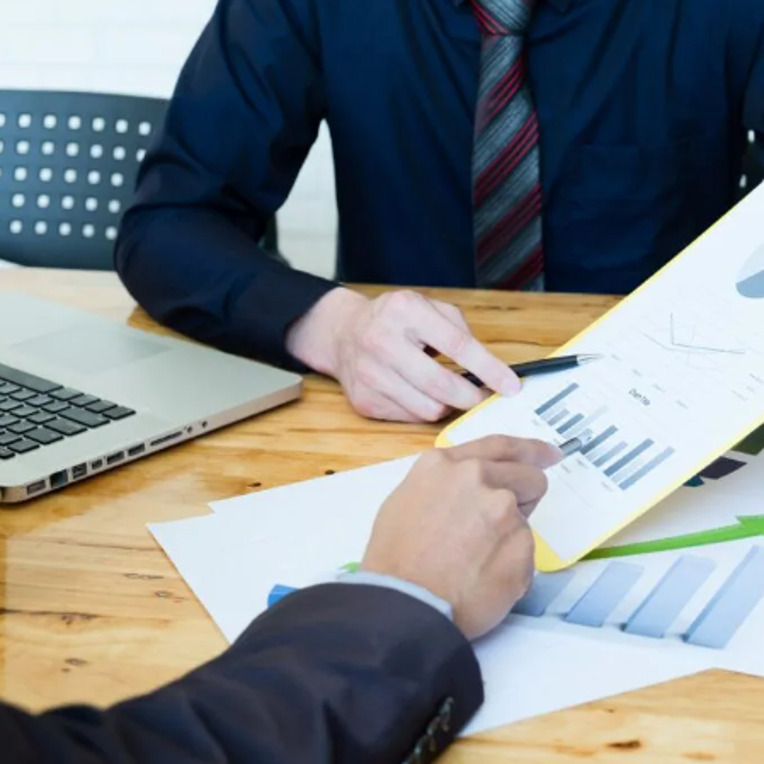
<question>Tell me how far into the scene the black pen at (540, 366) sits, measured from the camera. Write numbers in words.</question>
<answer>one hundred seven centimetres</answer>
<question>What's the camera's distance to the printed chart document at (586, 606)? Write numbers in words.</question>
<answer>ninety centimetres</answer>
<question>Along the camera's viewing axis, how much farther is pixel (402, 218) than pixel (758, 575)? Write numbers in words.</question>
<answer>fifty-four centimetres</answer>
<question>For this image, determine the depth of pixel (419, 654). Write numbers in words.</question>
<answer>eighty-two centimetres</answer>
